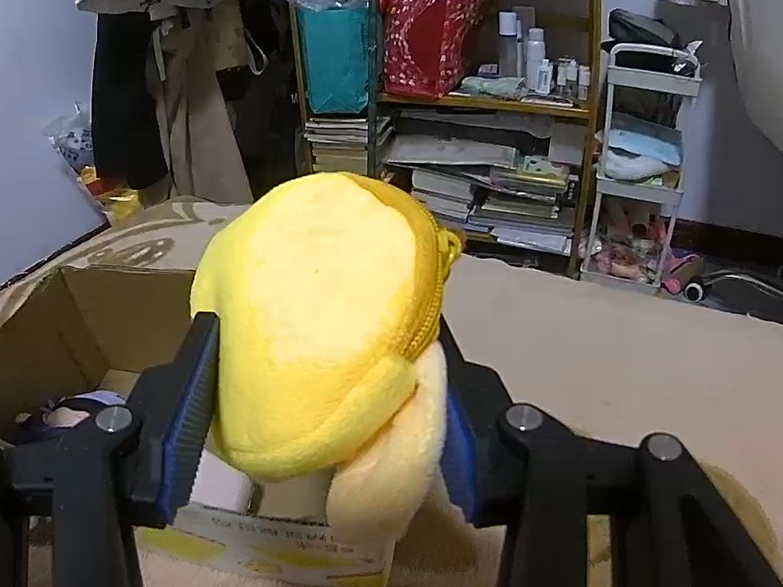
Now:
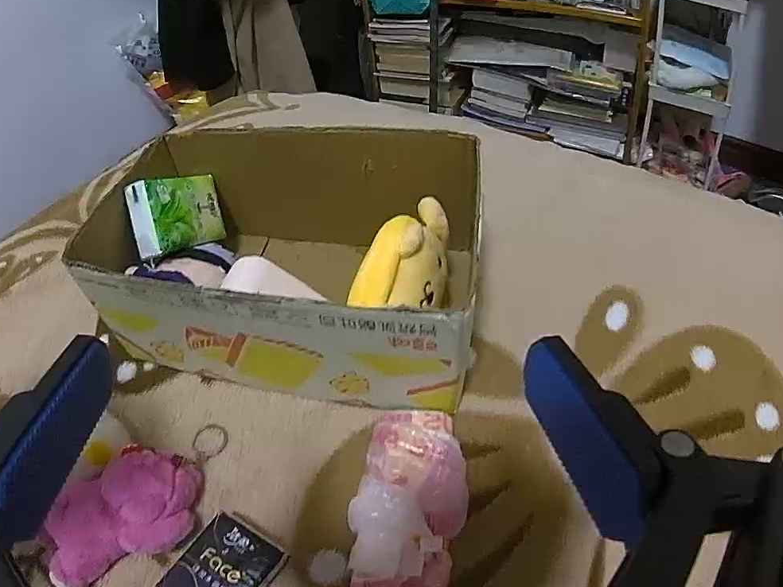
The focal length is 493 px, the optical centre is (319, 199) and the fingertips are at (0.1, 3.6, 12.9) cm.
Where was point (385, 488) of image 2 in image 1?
out of view
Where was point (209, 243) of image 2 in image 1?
[112, 391]
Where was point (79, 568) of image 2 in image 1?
out of view
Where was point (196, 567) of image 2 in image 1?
out of view
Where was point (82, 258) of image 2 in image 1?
out of view
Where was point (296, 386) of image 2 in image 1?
[203, 560]
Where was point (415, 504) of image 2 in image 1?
out of view
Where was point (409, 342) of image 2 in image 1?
[320, 546]
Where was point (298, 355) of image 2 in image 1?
[197, 540]
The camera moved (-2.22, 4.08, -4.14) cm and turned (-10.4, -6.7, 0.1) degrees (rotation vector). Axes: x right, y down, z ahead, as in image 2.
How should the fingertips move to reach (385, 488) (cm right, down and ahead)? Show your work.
In image 1: out of view, so can't triangulate
Depth ≈ 22.4 cm
Right of the camera ≈ 3.4 cm
Down from the camera ≈ 15.1 cm
Offset = (right, down, depth) − fingertips = (3.4, 15.1, 22.4) − (0.1, 3.6, 12.9) = (3.3, 11.5, 9.5) cm
Between the fingers? no
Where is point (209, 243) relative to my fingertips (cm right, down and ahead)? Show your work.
In image 1: (112, 391)
Lens distortion: too large to triangulate
Depth ≈ 37.0 cm
Right of the camera ≈ -8.4 cm
Down from the camera ≈ 3.4 cm
Offset = (right, down, depth) − fingertips = (-8.4, 3.4, 37.0) − (0.1, 3.6, 12.9) = (-8.5, -0.2, 24.1) cm
Between the fingers? no
